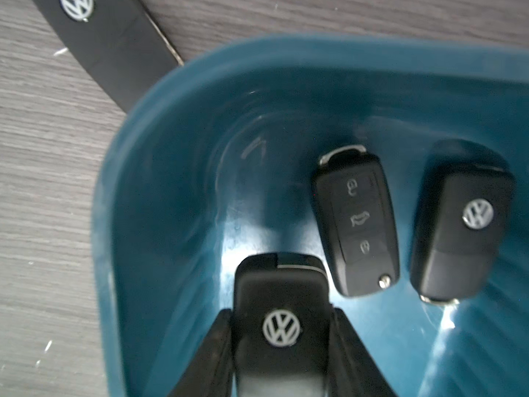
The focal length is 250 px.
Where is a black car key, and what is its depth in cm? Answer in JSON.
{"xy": [349, 185], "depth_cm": 10.1}
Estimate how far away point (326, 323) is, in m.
0.078
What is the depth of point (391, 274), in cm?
10.9
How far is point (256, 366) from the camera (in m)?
0.078
